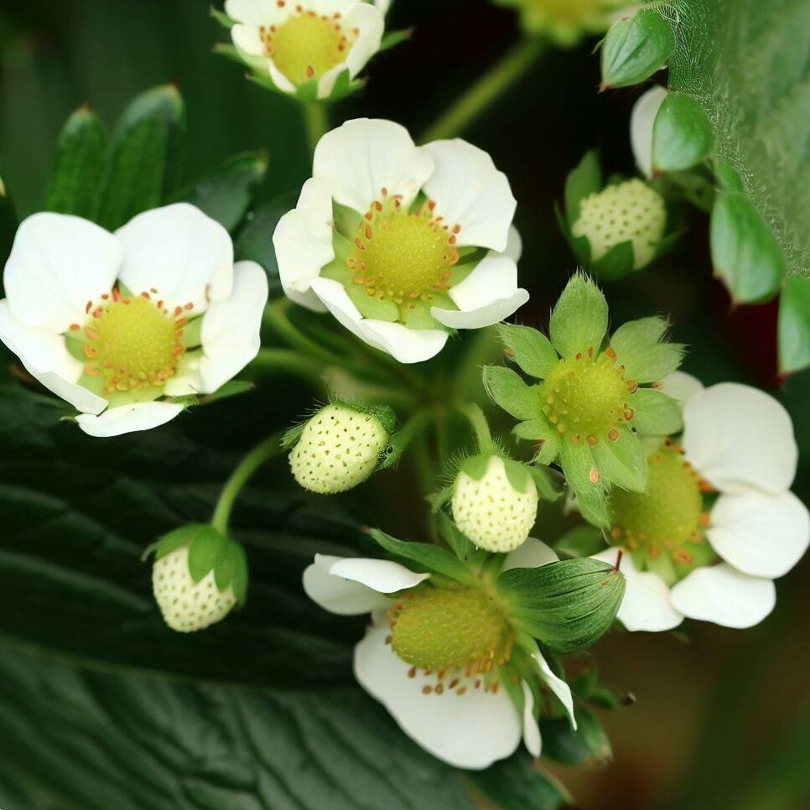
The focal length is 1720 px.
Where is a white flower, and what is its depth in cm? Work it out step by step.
Position in the image: (434, 695)
Opposite edges: (316, 559), (537, 755)
Size in pixels = sqrt((537 - 316)**2 + (755 - 559)**2) = 295 px
True size ~ 2.8 cm
Distance = focal length * true size / size in pixels = 1720 * 2.8 / 295 = 16.3 cm
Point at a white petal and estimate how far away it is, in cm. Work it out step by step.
Position in the image: (435, 713)
Opposite edges: (355, 656), (511, 752)
Size in pixels = sqrt((511 - 355)**2 + (752 - 656)**2) = 183 px
True size ~ 1.8 cm
Distance = focal length * true size / size in pixels = 1720 * 1.8 / 183 = 16.9 cm
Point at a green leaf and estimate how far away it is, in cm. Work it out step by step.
Position in the image: (142, 157)
Opposite edges: (112, 229), (173, 85)
Size in pixels = sqrt((173 - 112)**2 + (229 - 85)**2) = 156 px
True size ~ 1.6 cm
Distance = focal length * true size / size in pixels = 1720 * 1.6 / 156 = 17.6 cm
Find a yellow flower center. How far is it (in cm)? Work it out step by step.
Position in the image: (663, 514)
Opposite edges: (667, 442), (677, 576)
Size in pixels = sqrt((677 - 667)**2 + (576 - 442)**2) = 134 px
True size ~ 1.3 cm
Distance = focal length * true size / size in pixels = 1720 * 1.3 / 134 = 16.7 cm
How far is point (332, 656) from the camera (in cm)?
17.7
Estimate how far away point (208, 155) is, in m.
0.21
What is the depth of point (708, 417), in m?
0.16
